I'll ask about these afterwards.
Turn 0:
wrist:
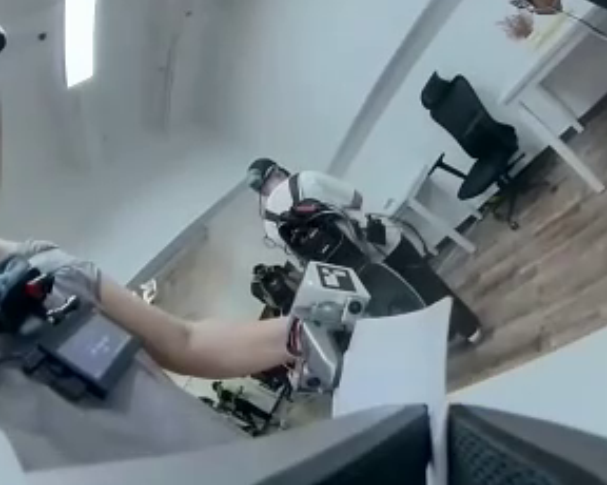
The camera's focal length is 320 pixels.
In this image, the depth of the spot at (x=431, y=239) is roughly 3.0 metres.
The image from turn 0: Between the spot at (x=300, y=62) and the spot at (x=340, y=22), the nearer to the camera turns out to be the spot at (x=340, y=22).
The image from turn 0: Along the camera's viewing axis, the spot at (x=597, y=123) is 1.4 metres out.
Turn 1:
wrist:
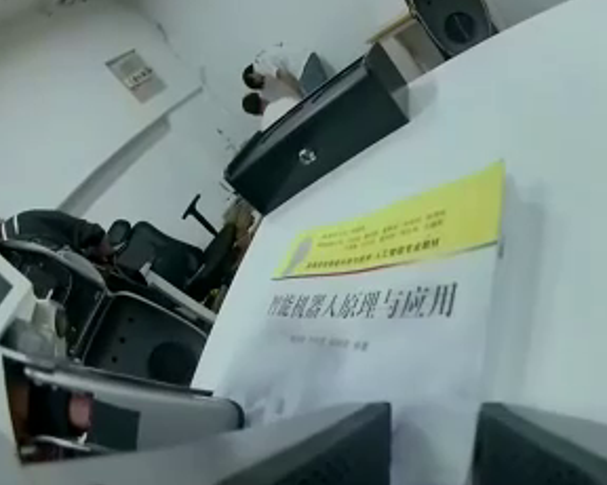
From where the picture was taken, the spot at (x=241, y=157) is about 0.5 metres away.
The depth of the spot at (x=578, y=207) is 0.1 metres.
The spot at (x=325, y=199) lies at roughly 0.3 metres from the camera.
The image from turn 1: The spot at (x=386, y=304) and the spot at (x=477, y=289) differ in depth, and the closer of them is the spot at (x=477, y=289).
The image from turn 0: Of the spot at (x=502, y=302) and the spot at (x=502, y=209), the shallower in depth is the spot at (x=502, y=302).
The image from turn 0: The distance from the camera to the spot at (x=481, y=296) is 1.8 metres.
